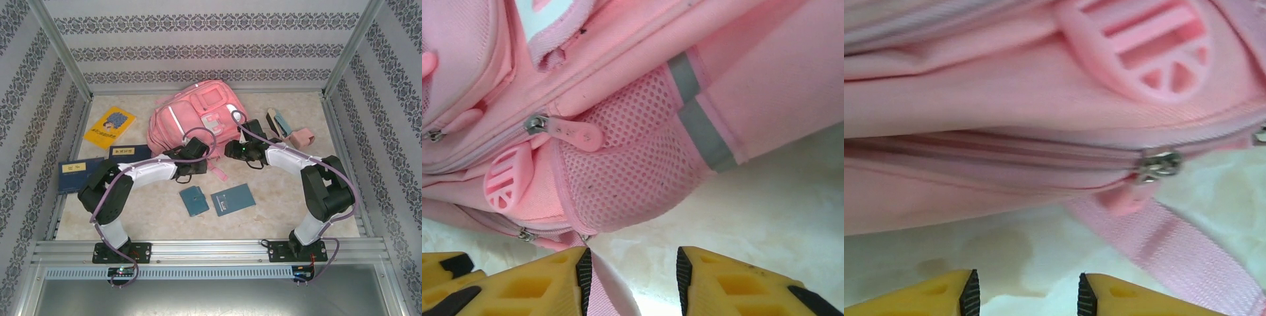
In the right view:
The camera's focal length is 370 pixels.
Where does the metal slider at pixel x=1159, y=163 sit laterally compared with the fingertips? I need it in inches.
Right by 1.5 in
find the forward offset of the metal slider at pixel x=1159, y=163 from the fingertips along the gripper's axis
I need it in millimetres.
Around 26 mm
